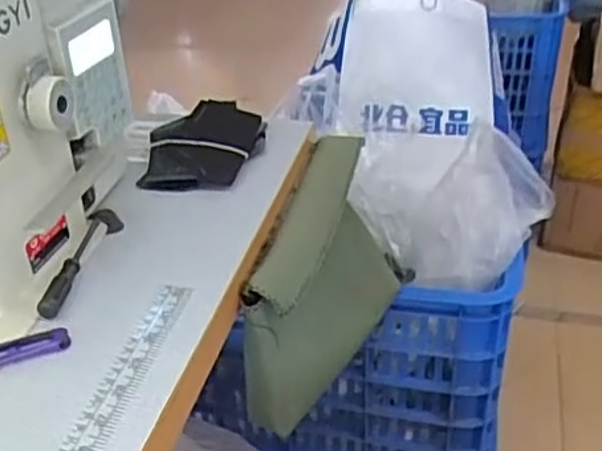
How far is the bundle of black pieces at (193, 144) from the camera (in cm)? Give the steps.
Edges: (149, 143), (265, 144)
True size ≈ 10.9 cm
Apparent size = √((265 - 149)² + (144 - 143)²) = 116 px
Focal length ≈ 740 px
Distance = focal length · true size / apparent size = 740 · 10.9 / 116 = 69.5 cm
